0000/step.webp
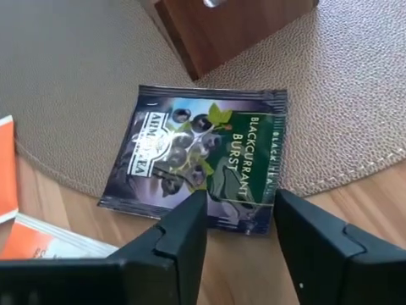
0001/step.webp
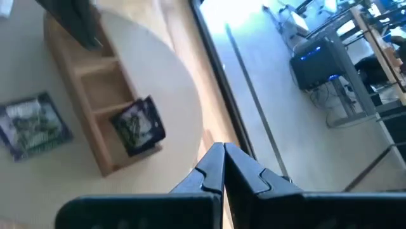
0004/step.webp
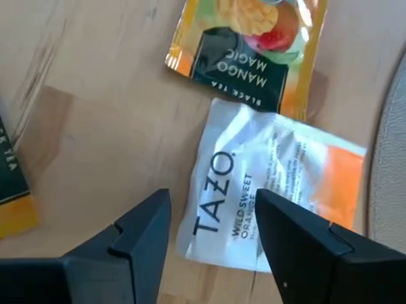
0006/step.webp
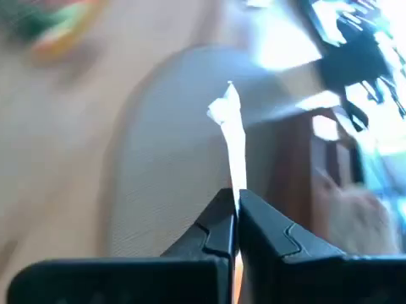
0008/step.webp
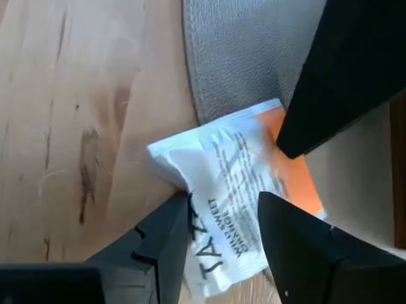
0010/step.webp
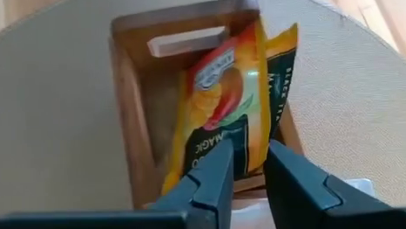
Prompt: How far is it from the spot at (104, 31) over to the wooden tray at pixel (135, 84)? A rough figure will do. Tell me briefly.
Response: My estimate is 8 cm.

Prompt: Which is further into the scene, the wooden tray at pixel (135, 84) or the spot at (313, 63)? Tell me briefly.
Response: The spot at (313, 63) is further away.

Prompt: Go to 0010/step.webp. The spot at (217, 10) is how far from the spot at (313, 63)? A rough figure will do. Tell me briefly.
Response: Around 10 cm.

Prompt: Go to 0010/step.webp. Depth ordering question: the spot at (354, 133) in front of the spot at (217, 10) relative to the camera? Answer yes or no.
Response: no

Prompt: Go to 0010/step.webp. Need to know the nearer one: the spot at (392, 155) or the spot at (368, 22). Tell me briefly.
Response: The spot at (392, 155) is closer.

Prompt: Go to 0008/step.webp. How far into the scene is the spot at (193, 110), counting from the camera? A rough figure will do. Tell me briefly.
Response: Looks like 11 cm.

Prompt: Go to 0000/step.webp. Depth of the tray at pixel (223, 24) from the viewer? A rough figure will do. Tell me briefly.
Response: The tray at pixel (223, 24) sits about 12 cm away.

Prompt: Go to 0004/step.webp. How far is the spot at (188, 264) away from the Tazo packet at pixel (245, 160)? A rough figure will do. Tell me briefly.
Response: They're about 4 cm apart.

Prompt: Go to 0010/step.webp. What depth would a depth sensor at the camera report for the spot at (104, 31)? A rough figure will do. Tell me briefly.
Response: Its depth is about 20 cm.

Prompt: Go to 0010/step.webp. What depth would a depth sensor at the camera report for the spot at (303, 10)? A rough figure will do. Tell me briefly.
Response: Close to 20 cm.

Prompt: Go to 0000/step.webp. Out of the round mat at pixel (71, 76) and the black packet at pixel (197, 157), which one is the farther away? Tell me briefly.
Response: The round mat is farther.

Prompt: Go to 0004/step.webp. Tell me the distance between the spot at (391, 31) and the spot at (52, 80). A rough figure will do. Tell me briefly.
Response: Straight line: 15 cm.

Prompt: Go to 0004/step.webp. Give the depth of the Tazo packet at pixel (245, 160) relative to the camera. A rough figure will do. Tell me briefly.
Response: About 10 cm from the camera.

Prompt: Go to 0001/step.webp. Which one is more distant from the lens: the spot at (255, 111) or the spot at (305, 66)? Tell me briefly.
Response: the spot at (305, 66)

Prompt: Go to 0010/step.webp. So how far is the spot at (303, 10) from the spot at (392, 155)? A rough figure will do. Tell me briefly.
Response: Approximately 12 cm.

